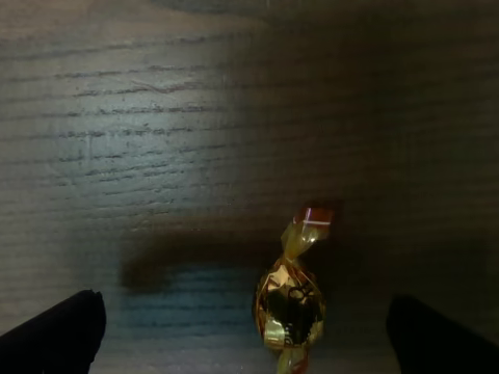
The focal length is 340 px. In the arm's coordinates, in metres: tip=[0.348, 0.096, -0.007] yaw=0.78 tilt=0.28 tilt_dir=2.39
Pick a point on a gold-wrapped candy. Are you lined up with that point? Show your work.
Gold-wrapped candy: at (289, 304)
Where the gripper would land: (250, 294)
Error right in the picture ≈ 0.011 m
Error up in the picture ≈ 0.000 m
Picture right, in the arm's axes = (cos(yaw), sin(yaw)) = (cos(0.78), sin(0.78)) = (0.711, 0.703)
Picture up, in the arm's axes = (-sin(yaw), cos(yaw)) = (-0.703, 0.711)
Move = error right × picture right + error up × picture up = 0.011 × (0.711, 0.703) + 0.000 × (-0.703, 0.711) = (0.008, 0.008) m
New position = tip + move = (0.348, 0.096) + (0.008, 0.008) = (0.356, 0.104) m
Distance to move = √(0.008² + 0.008²) = 0.011 m
Lined up (within 0.02 m)? 0.011 < 0.02, so yes
